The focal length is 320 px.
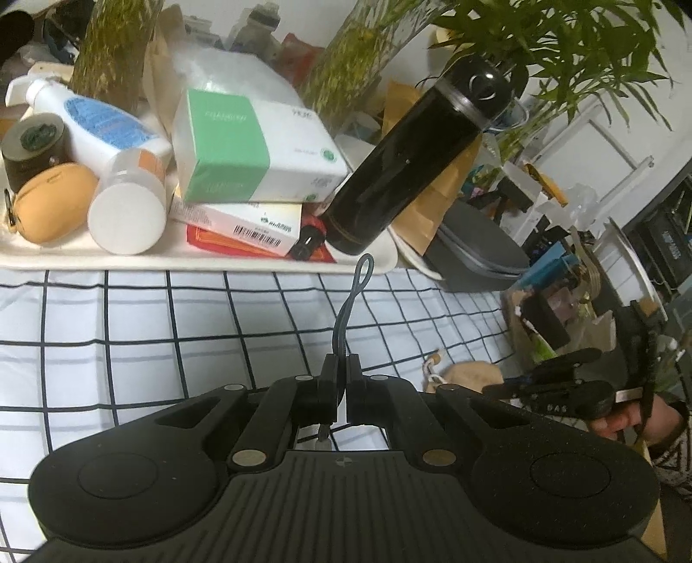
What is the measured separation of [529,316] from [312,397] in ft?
1.80

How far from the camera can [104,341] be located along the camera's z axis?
153 millimetres

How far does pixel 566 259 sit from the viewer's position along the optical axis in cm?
55.6

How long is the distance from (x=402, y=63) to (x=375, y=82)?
593mm

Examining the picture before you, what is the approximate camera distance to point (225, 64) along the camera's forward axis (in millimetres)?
263

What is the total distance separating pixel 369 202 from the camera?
0.30 metres

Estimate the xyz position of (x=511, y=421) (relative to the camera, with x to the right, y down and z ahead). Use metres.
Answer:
(0.045, 0.036, 0.073)

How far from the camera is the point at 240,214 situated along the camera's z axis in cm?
23.8

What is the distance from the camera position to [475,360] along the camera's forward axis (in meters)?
0.34

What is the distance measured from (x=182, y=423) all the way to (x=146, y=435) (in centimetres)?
1.4

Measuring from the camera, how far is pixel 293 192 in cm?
25.6

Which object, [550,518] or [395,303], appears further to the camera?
[395,303]

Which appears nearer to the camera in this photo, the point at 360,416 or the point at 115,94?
the point at 360,416

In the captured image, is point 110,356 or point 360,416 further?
point 110,356

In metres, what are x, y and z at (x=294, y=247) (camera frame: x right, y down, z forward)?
(-0.043, -0.037, 0.284)

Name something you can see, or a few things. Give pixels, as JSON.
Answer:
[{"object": "grey cable", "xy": [347, 303]}]

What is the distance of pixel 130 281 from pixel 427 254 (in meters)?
0.35

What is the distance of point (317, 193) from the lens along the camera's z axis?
0.27 m
